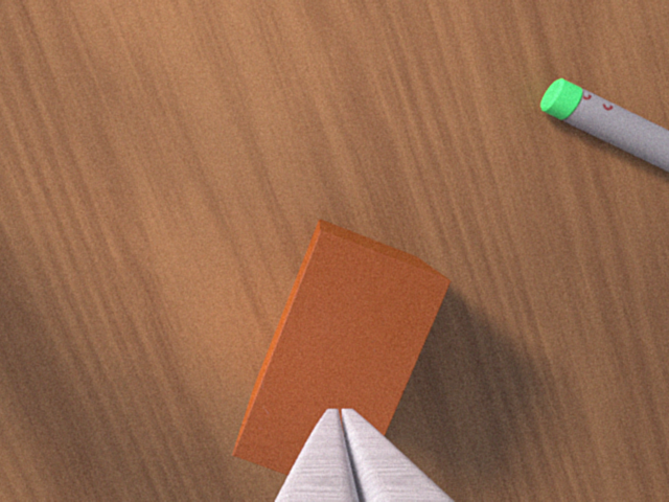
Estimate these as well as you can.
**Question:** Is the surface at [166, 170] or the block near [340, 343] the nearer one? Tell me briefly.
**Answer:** the block near [340, 343]

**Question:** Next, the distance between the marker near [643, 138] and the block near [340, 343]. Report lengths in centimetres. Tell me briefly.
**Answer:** Somewhere around 14.5 cm.

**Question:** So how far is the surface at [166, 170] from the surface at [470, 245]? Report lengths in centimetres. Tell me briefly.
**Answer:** Roughly 13.3 cm.

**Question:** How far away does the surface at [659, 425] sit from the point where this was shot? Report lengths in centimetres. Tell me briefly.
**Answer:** 23.0 cm from the camera.

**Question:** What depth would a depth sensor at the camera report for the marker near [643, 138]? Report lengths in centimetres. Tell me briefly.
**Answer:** The depth is 20.0 cm.

